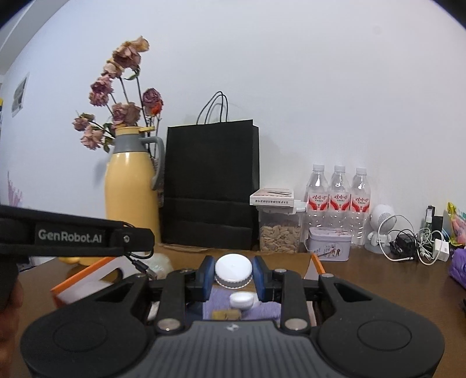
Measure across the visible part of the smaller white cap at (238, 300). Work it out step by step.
Actual span ≈ 2.9 cm
Opposite edges: (229, 300), (254, 300)
Span in the image = 254 − 229 = 25 px
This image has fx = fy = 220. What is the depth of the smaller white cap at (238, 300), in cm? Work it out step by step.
Depth = focal length × actual span ÷ span in the image = 220 × 2.9 ÷ 25 = 25.5 cm
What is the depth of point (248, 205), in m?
0.515
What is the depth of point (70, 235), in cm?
7.7
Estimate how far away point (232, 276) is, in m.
0.125
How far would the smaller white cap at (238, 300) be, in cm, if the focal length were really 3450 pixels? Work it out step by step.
Depth = focal length × actual span ÷ span in the image = 3450 × 2.9 ÷ 25 = 400.2 cm
